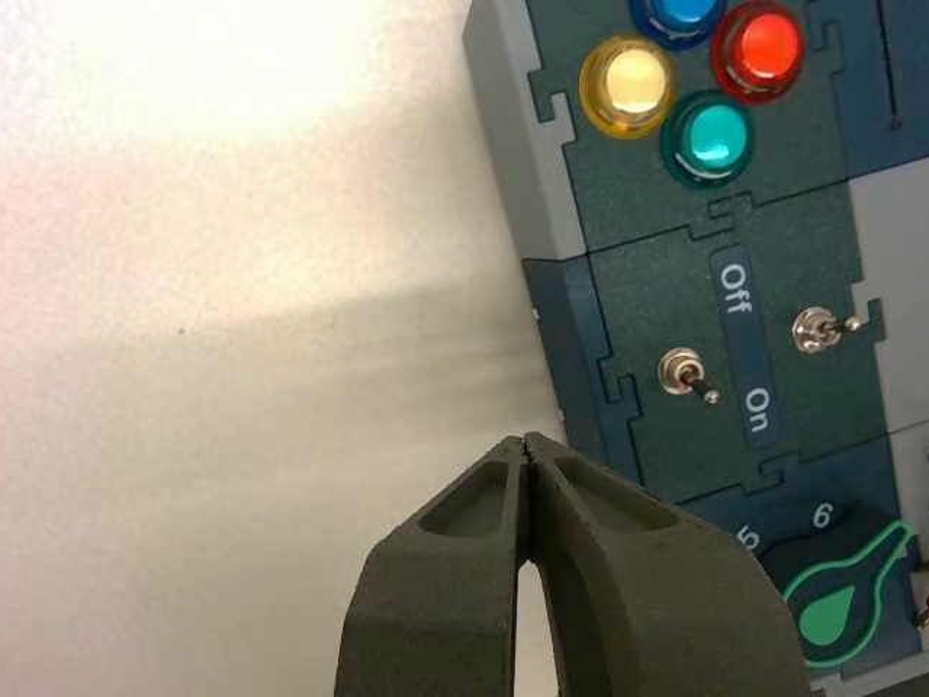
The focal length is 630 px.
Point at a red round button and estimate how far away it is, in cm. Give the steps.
Pixel: (755, 42)
Edge pixels: (712, 63), (802, 38)
Size in the image = √((802 - 712)² + (63 - 38)²) = 93 px
Actual size ≈ 2.9 cm
Distance from the camera = focal length · actual size / size in the image = 630 · 2.9 / 93 = 19.6 cm
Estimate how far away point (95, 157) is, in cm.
26.9
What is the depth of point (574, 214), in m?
0.215
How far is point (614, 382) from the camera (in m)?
0.227
